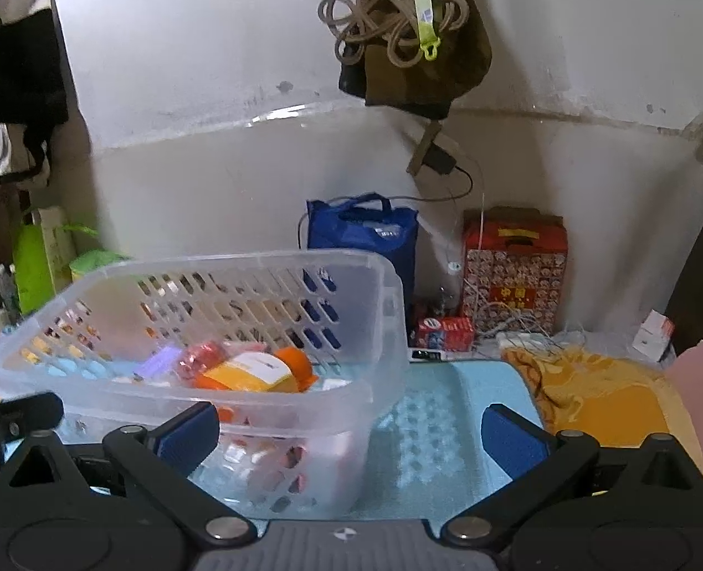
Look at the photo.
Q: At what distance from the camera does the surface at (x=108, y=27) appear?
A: Roughly 33.2 inches.
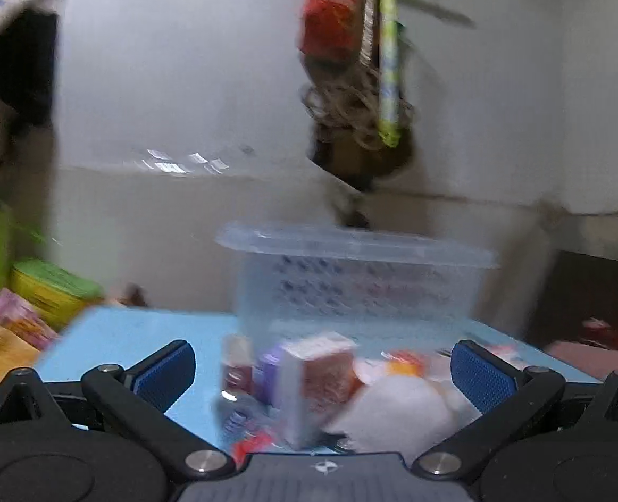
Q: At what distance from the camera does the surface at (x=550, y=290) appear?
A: Roughly 50.0 inches.
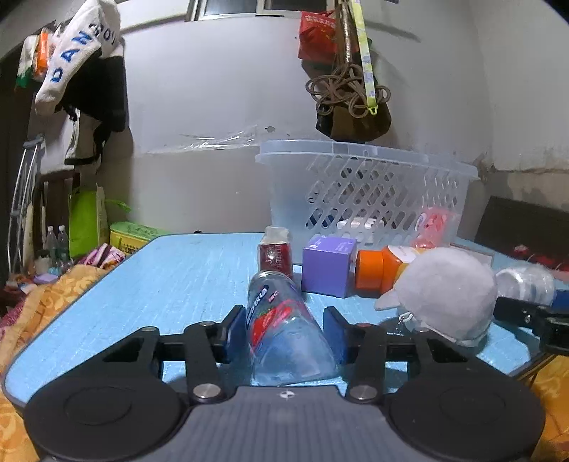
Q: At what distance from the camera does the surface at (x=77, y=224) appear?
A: Roughly 32.0 inches.
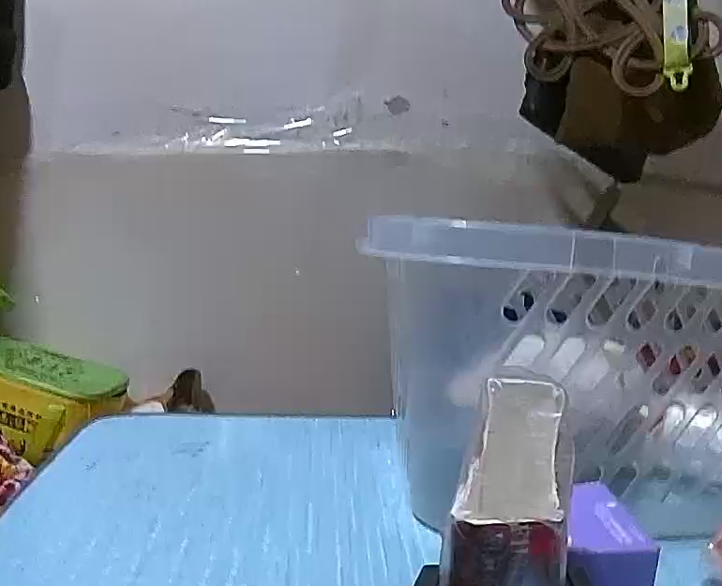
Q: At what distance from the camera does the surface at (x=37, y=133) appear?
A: Roughly 42.8 inches.
